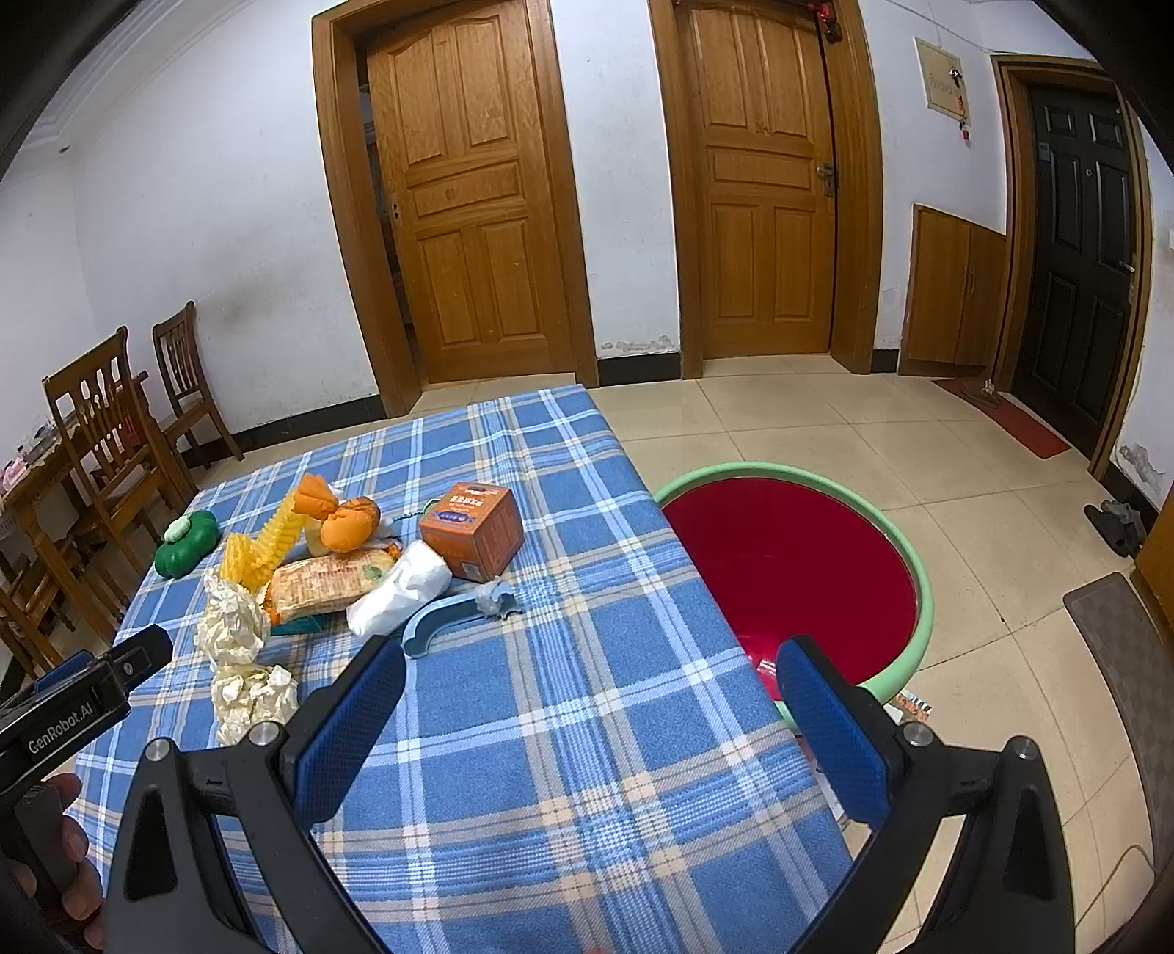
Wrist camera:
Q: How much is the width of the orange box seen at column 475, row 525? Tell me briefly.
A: Roughly 5.8 cm.
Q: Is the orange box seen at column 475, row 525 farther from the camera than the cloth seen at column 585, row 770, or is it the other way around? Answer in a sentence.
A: The more distant is the orange box.
